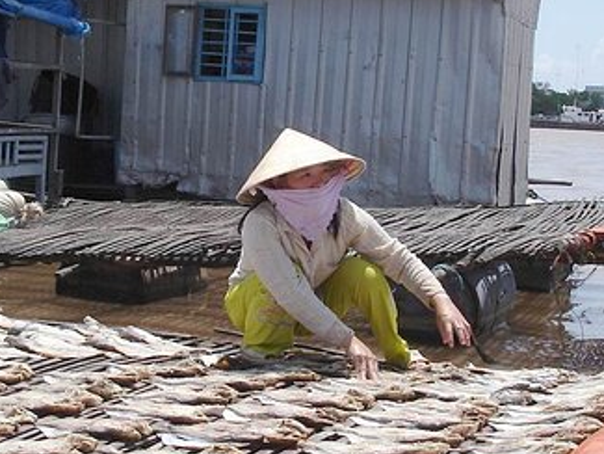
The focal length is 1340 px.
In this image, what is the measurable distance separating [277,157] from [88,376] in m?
1.23

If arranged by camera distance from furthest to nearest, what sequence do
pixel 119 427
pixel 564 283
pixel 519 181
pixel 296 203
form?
pixel 519 181 > pixel 564 283 > pixel 296 203 > pixel 119 427

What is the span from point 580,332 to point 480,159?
345 centimetres

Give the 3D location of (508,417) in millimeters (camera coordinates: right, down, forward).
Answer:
(778, 722, 5124)

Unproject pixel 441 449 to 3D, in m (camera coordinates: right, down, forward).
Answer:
(0.46, 0.73, 4.44)

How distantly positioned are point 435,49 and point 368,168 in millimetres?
1517

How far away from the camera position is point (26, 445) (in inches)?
171

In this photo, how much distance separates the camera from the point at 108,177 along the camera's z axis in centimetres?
1654

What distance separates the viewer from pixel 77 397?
5023 mm

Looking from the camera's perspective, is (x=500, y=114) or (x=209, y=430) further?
(x=500, y=114)

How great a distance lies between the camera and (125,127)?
16.2 meters

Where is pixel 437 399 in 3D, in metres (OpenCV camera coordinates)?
(0.54, 0.69, 5.37)

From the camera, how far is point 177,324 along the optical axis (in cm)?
1059

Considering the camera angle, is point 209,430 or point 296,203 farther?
point 296,203

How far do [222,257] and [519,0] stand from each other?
7245 mm

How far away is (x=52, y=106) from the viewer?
15.3 meters

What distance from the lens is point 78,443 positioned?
436 centimetres

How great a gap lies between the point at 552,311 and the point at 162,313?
418 cm

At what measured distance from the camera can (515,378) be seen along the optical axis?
6.06 meters

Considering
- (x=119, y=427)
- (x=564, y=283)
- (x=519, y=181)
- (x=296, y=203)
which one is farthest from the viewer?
(x=519, y=181)

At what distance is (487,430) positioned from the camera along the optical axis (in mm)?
4888

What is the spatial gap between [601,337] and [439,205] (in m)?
3.51
